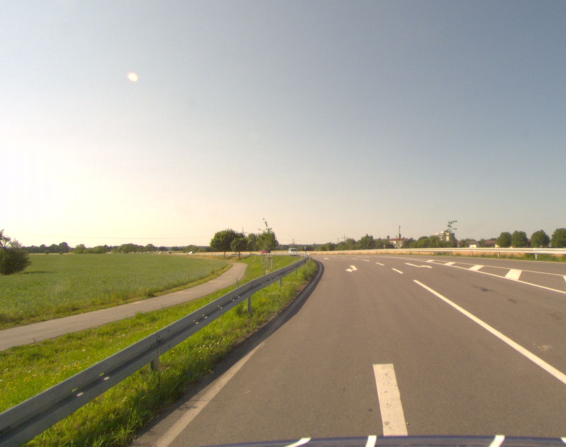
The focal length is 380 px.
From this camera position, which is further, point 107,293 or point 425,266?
point 107,293

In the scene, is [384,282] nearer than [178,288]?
Yes

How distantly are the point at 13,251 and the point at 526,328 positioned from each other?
239 ft

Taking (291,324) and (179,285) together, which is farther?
(179,285)

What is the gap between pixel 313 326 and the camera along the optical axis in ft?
25.1

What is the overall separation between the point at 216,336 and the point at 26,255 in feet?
227

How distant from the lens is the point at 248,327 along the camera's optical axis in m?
8.12

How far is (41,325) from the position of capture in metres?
16.0

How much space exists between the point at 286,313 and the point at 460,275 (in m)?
9.14

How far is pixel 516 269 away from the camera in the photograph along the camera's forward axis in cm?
1603

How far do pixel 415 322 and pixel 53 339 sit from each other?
10523 mm

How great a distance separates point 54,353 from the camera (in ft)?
34.5

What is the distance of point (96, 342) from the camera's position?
11850 mm

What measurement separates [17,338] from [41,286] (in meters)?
24.6

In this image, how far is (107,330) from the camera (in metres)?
13.2

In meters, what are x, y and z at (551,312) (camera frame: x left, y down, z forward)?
(-5.74, 1.89, 6.87)

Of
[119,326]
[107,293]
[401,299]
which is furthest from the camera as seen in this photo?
[107,293]

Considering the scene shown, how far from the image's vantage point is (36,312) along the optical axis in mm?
18005

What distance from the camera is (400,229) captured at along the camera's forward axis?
57750mm

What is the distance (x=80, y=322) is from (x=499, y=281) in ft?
51.0

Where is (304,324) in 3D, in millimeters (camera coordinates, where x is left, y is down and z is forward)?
(-544, 2118, 7980)

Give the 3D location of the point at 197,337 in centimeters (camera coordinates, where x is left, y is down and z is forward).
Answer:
(116, 171, 599)

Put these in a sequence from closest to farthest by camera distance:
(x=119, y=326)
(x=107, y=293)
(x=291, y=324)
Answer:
(x=291, y=324)
(x=119, y=326)
(x=107, y=293)
